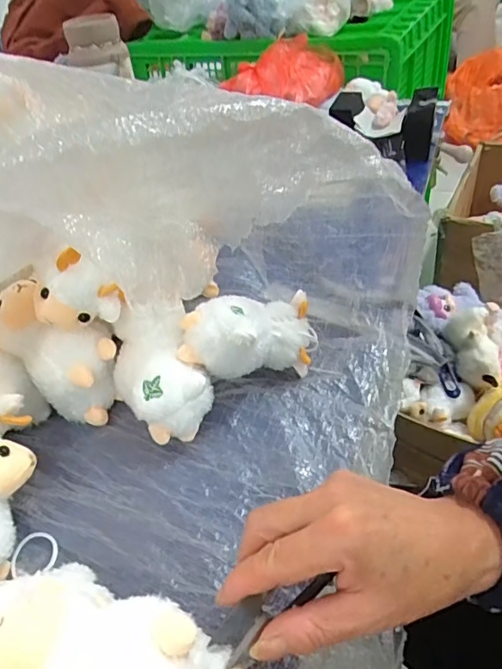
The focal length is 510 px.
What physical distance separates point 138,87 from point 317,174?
170 millimetres

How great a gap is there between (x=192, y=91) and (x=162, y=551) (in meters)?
0.338

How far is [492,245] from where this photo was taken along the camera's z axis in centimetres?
92.0

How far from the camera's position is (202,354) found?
37.8 centimetres

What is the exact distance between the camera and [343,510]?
9.42 inches

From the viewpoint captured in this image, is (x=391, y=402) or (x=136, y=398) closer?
(x=136, y=398)

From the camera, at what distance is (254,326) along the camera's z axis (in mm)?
386

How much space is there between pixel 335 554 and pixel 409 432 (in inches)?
23.40

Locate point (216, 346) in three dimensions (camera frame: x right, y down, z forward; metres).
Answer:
(-0.025, 0.009, 0.371)

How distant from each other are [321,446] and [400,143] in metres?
0.537

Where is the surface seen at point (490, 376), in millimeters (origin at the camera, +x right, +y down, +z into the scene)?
(360, 63, 767)

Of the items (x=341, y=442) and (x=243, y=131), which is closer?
(x=243, y=131)

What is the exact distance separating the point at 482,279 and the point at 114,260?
33.59 inches

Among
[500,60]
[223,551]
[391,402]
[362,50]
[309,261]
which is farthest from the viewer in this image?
[500,60]

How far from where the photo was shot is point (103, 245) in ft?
1.014

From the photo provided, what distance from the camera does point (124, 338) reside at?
0.402 m

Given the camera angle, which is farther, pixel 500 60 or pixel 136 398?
pixel 500 60

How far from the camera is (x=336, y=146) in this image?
364 mm

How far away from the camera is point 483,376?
774mm

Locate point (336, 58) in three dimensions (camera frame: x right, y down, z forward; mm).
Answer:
(150, -485, 894)

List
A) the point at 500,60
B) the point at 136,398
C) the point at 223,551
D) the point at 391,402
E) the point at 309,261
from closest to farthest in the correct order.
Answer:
the point at 223,551 < the point at 136,398 < the point at 391,402 < the point at 309,261 < the point at 500,60

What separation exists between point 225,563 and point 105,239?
214 millimetres

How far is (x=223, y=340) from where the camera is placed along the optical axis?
1.211 feet
